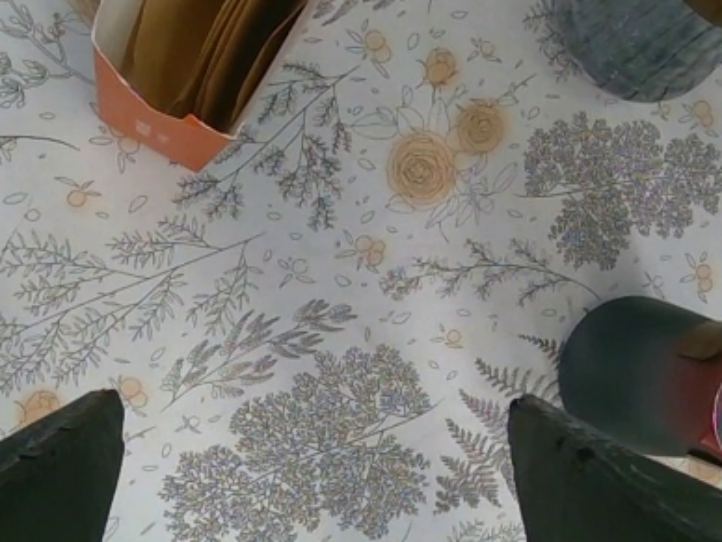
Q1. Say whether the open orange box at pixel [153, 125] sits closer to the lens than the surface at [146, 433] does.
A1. Yep

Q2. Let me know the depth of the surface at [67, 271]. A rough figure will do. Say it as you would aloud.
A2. Fourteen inches

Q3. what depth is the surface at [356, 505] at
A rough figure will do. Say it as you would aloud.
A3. Fifteen inches

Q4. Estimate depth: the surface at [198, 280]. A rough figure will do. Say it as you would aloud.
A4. Fourteen inches

